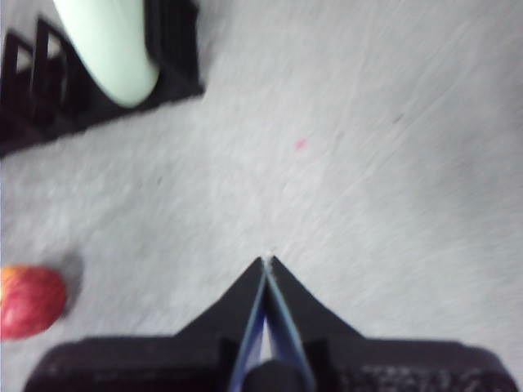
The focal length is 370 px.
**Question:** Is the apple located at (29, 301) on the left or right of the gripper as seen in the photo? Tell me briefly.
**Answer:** The apple located at (29, 301)? left.

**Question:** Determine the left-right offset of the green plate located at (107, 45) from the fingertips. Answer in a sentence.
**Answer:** I'd say 12.3 centimeters to the left.

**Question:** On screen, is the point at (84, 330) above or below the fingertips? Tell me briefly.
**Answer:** The point at (84, 330) appears below the fingertips in the photo.

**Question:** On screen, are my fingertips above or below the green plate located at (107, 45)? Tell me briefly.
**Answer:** In the camera image, the fingertips are below the green plate located at (107, 45).

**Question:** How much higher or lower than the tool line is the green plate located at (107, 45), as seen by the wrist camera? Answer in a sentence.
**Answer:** That's 7.7 centimeters up, gripper frame.

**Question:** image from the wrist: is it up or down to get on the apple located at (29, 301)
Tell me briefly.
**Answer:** Down from the camera's view.

